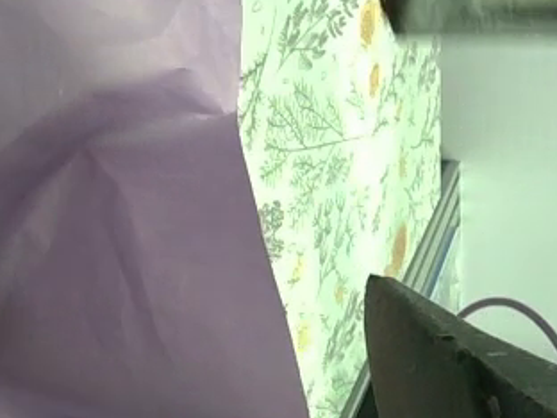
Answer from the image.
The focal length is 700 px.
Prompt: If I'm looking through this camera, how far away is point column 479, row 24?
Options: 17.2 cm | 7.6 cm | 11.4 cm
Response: 11.4 cm

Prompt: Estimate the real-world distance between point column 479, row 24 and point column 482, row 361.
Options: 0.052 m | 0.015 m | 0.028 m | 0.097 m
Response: 0.052 m

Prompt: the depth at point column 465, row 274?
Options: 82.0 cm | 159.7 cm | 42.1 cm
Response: 82.0 cm

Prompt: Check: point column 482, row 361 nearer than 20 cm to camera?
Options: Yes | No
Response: Yes

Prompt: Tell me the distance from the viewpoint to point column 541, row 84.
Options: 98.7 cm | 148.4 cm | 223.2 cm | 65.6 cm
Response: 65.6 cm

